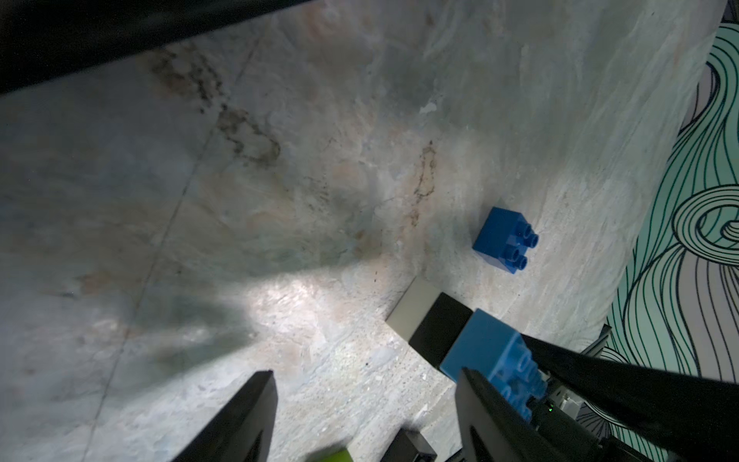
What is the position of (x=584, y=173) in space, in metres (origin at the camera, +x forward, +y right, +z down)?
(0.245, 0.209, -0.055)

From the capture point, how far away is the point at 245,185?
0.091 metres

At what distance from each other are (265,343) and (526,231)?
0.538ft

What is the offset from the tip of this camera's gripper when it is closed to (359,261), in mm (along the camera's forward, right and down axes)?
(33, -3, -38)

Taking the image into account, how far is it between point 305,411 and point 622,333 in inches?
26.28

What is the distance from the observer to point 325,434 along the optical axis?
0.148 m

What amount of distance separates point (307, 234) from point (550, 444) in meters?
0.416

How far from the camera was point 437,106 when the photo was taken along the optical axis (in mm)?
128

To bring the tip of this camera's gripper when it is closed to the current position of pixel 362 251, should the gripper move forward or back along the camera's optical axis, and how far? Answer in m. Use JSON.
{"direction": "forward", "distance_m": 0.032}

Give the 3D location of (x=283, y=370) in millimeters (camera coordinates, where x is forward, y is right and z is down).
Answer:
(121, -38, 59)

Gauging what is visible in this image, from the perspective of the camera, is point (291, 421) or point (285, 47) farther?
point (291, 421)

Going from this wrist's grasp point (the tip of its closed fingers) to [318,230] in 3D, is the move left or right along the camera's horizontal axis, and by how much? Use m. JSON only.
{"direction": "left", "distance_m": 0.020}

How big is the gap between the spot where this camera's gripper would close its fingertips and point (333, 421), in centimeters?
7.6

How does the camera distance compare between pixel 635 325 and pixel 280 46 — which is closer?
pixel 280 46

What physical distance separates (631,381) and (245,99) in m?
0.185

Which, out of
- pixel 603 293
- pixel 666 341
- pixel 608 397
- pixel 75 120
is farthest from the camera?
pixel 666 341

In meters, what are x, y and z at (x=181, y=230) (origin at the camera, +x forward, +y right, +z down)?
(0.085, -0.060, -0.002)

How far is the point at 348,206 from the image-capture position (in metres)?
0.116

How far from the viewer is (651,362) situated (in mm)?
486

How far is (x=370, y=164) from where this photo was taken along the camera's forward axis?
11.7 centimetres

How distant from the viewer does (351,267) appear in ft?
0.414

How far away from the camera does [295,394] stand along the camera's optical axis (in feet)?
0.423

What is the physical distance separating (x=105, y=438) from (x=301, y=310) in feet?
0.247

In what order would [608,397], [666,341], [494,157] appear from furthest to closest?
[666,341] → [494,157] → [608,397]

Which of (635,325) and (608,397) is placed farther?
(635,325)

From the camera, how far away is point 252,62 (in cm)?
8.3

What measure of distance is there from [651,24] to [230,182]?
0.379m
